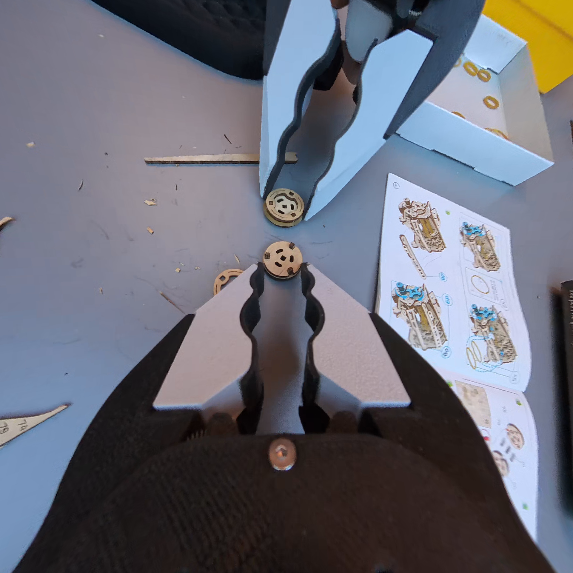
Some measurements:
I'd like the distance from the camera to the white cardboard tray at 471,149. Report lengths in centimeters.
22.9 cm.
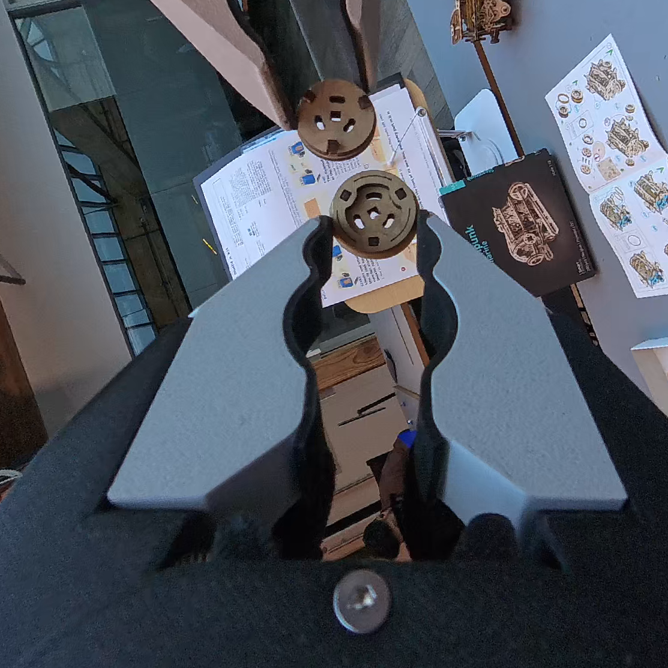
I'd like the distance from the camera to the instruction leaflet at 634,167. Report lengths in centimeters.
52.0 cm.
